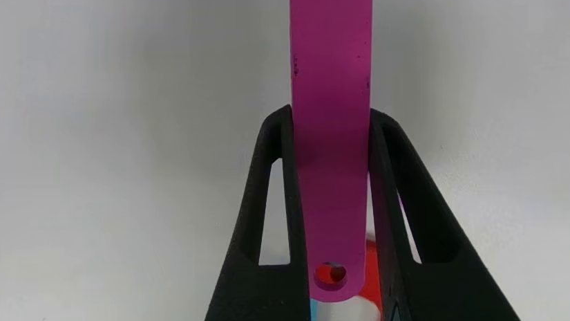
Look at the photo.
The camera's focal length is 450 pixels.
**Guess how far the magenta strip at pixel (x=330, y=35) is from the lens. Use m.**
About 0.105 metres.

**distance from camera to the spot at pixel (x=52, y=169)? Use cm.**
About 16.2 centimetres.

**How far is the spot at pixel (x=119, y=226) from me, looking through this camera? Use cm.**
About 16.9 centimetres.

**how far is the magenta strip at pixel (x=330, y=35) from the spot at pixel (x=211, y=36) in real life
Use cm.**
About 5.7 centimetres.

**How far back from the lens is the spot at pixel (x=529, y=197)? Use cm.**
About 16.6 centimetres.

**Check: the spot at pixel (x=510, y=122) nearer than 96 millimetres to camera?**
No.

